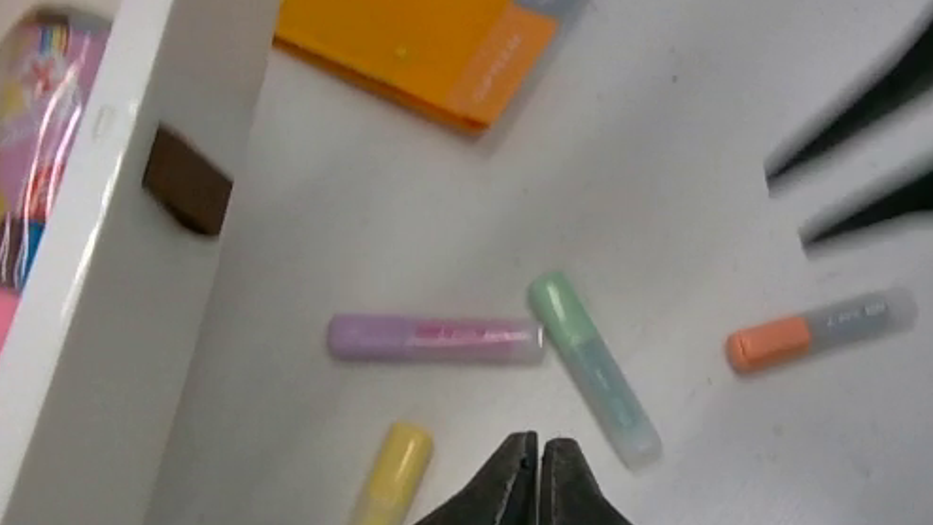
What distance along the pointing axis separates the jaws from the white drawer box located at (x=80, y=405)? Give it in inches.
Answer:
Ignoring sideways offset, the white drawer box located at (x=80, y=405) is ahead of the fingertips along the approach axis by 1.4 in.
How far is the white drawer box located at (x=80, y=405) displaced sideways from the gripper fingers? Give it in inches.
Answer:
The off-center distance of the white drawer box located at (x=80, y=405) from the gripper centerline is 4.9 in left.
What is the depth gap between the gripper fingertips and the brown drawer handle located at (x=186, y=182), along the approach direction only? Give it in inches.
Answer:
Along the tool axis, the brown drawer handle located at (x=186, y=182) sits beyond the tool tip by 4.0 in.
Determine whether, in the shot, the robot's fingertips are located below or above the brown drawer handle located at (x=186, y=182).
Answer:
The robot's fingertips appear below the brown drawer handle located at (x=186, y=182) in the shot.
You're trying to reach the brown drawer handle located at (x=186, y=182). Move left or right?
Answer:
Aligning the TCP with the brown drawer handle located at (x=186, y=182) requires a shift to the left.
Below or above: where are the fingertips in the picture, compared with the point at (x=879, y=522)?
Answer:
In the picture, the fingertips are above the point at (x=879, y=522).
